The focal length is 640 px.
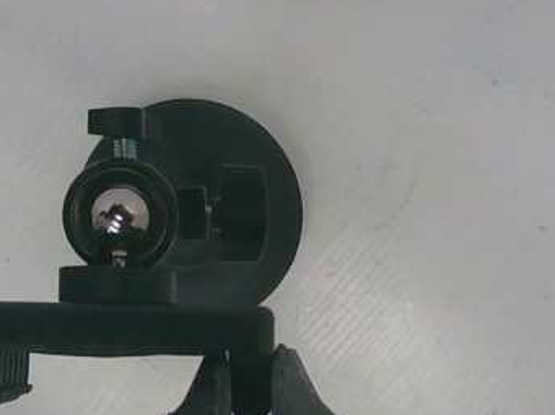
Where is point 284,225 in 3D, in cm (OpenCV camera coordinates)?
(0.3, 0.9, 31.2)

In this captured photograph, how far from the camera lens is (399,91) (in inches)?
12.87

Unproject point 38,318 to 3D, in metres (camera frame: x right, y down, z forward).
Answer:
(-0.053, 0.025, 0.138)

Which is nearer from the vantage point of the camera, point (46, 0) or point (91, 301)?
point (91, 301)

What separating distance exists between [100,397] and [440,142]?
0.712ft

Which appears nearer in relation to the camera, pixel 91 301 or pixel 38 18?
pixel 91 301

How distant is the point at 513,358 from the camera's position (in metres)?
0.325

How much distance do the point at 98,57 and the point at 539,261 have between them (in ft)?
0.803

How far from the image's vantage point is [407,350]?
324 mm

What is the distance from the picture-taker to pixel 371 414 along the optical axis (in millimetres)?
322

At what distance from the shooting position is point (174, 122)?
31.1cm

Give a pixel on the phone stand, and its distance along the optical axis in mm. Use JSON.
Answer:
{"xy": [225, 197], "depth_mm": 291}

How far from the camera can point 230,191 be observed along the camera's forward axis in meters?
0.291

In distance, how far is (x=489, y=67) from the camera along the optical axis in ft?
1.079

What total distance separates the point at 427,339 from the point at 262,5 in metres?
0.186

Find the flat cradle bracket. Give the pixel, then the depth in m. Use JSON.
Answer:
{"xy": [103, 327], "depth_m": 0.134}

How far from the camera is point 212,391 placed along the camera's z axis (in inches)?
4.31

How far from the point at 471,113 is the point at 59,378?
24.9 centimetres
